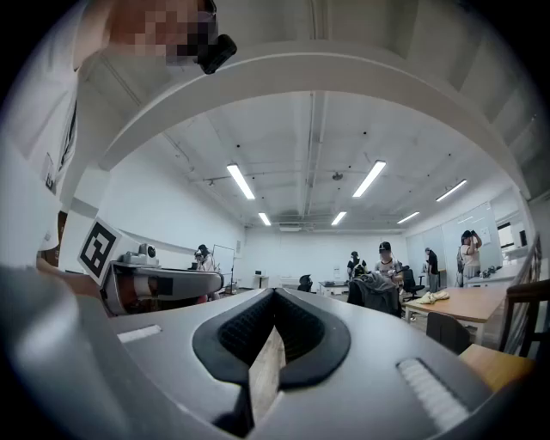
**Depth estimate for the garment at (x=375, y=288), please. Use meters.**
around 0.63m

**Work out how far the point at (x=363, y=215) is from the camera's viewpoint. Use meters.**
around 5.50m

